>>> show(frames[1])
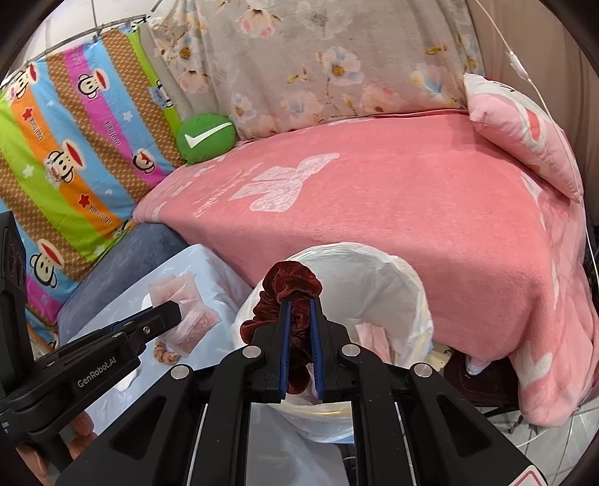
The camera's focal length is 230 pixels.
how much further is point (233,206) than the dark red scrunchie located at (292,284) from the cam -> Depth difference is 385 millimeters.
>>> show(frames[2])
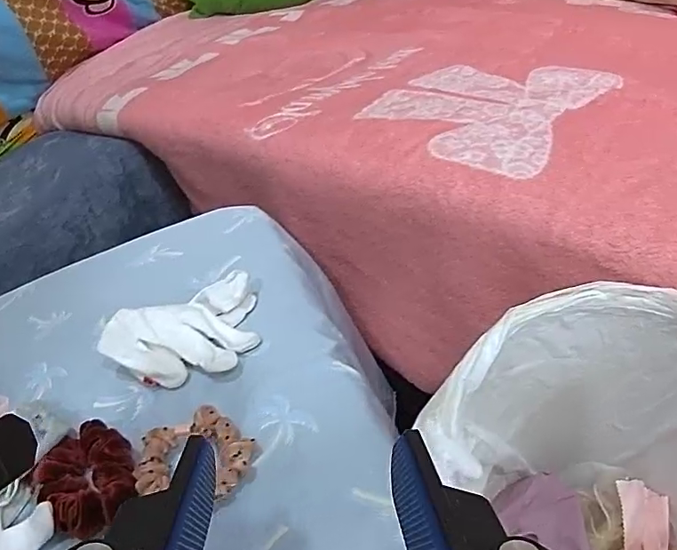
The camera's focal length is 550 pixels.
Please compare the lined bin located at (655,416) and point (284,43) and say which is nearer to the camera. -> The lined bin located at (655,416) is in front.
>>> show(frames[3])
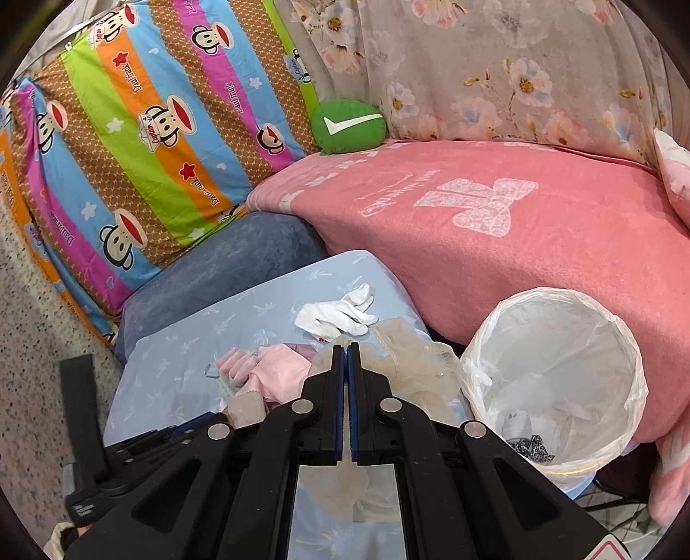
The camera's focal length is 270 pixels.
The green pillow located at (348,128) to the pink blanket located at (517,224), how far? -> roughly 976 millimeters
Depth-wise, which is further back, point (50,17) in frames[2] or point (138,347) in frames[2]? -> That's point (50,17) in frames[2].
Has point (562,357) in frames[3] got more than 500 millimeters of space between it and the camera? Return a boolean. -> False
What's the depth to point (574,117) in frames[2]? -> It's 483 millimeters away.
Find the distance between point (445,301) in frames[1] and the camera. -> Point (445,301) in frames[1] sits about 290 millimeters away.
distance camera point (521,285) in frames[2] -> It's about 409 millimeters away.
